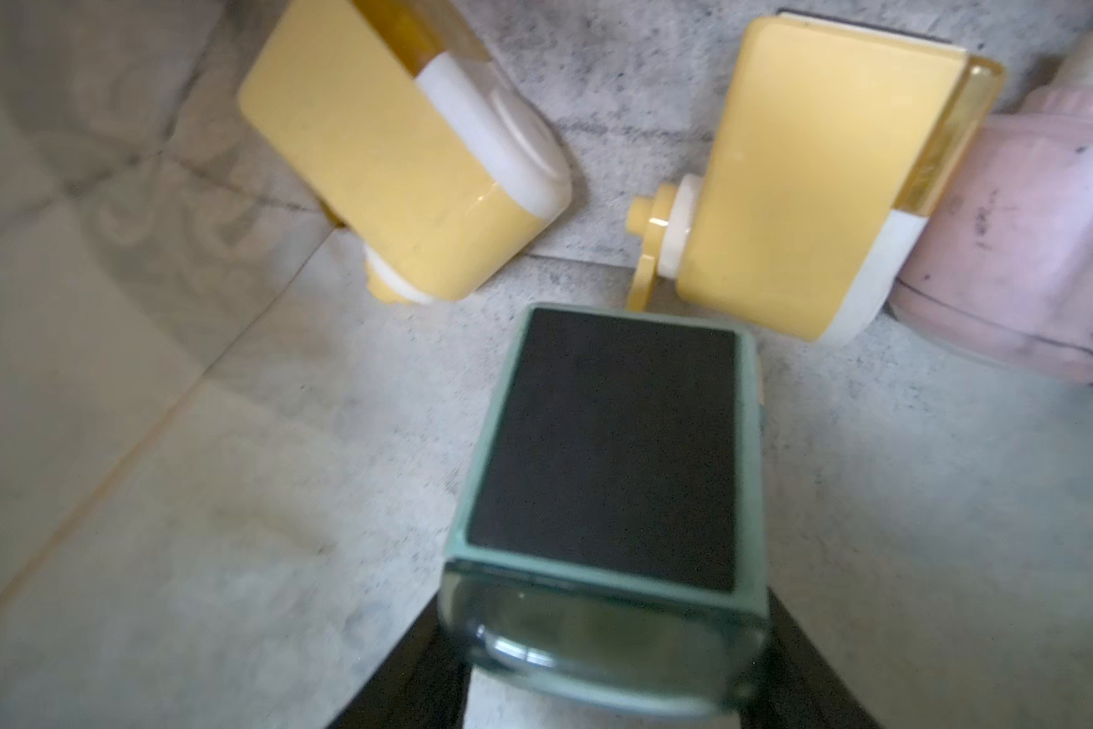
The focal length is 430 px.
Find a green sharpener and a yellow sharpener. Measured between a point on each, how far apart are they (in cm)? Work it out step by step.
Green sharpener: pixel (610, 455), depth ≈ 7.1 cm
Yellow sharpener: pixel (405, 164), depth ≈ 12.3 cm
Offset in the image plane ≈ 8.8 cm
Depth offset = 12.3 - 7.1 = 5.2 cm
Total distance = √(offset in the image plane² + depth offset²) = √(8.8² + 5.2²) = 10.2 cm
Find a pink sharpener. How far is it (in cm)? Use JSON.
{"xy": [1067, 231], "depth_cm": 11.0}
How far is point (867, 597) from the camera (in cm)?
13.1
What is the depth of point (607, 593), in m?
0.06
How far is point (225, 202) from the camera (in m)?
0.15
